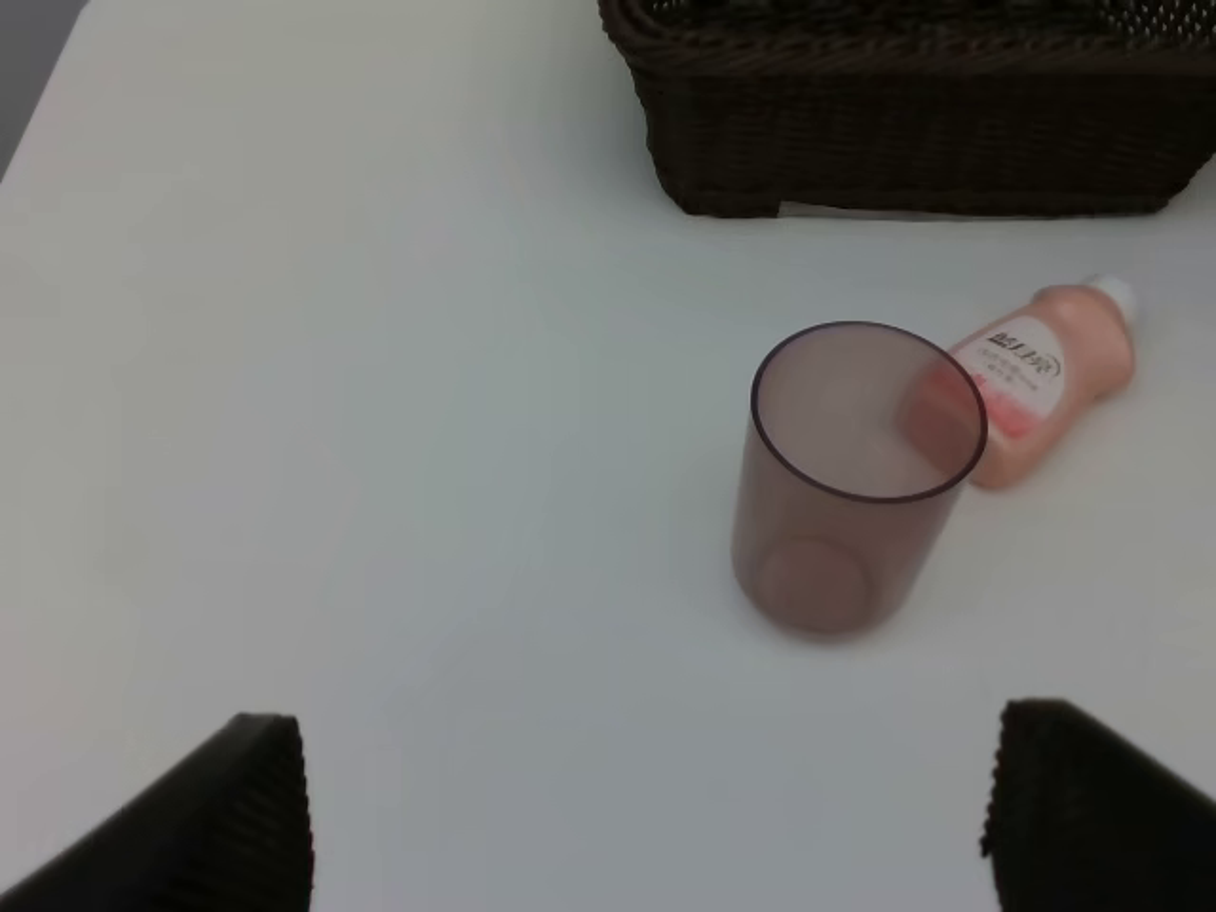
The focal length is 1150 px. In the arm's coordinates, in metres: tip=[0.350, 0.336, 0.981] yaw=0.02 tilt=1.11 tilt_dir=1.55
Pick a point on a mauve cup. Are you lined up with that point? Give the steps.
Mauve cup: pixel (857, 475)
Spot straight below the gripper: below the image
Offset right in the image ≈ 0.091 m
Offset up in the image ≈ 0.187 m
Image right, in the arm's axes = (cos(yaw), sin(yaw)) = (cos(0.02), sin(0.02)) = (1.000, 0.020)
Image up, in the arm's axes = (-sin(yaw), cos(yaw)) = (-0.020, 1.000)
Move = offset right × image right + offset up × image up = 0.091 × (1.000, 0.020) + 0.187 × (-0.020, 1.000) = (0.087, 0.189) m
Target = tip + move = (0.350, 0.336) + (0.087, 0.189) = (0.437, 0.525) m
Length of the move = √(0.087² + 0.189²) = 0.208 m
Lined up (within 0.02 m)? 0.208 ≥ 0.02, so no
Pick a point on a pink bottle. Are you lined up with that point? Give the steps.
Pink bottle: pixel (1040, 377)
Spot straight below the gripper: below the image
Offset right in the image ≈ 0.166 m
Offset up in the image ≈ 0.239 m
Image right, in the arm's axes = (cos(yaw), sin(yaw)) = (cos(0.02), sin(0.02)) = (1.000, 0.020)
Image up, in the arm's axes = (-sin(yaw), cos(yaw)) = (-0.020, 1.000)
Move = offset right × image right + offset up × image up = 0.166 × (1.000, 0.020) + 0.239 × (-0.020, 1.000) = (0.161, 0.242) m
Target = tip + move = (0.350, 0.336) + (0.161, 0.242) = (0.511, 0.578) m
Length of the move = √(0.161² + 0.242²) = 0.291 m
Lined up (within 0.02 m)? 0.291 ≥ 0.02, so no
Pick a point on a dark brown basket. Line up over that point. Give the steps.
Dark brown basket: pixel (912, 133)
Spot straight below the gripper: below the image
Offset right in the image ≈ 0.133 m
Offset up in the image ≈ 0.355 m
Image right, in the arm's axes = (cos(yaw), sin(yaw)) = (cos(0.02), sin(0.02)) = (1.000, 0.020)
Image up, in the arm's axes = (-sin(yaw), cos(yaw)) = (-0.020, 1.000)
Move = offset right × image right + offset up × image up = 0.133 × (1.000, 0.020) + 0.355 × (-0.020, 1.000) = (0.126, 0.358) m
Target = tip + move = (0.350, 0.336) + (0.126, 0.358) = (0.476, 0.694) m
Length of the move = √(0.126² + 0.358²) = 0.380 m
Lined up to begin with (within 0.02 m)? 0.380 ≥ 0.02, so no
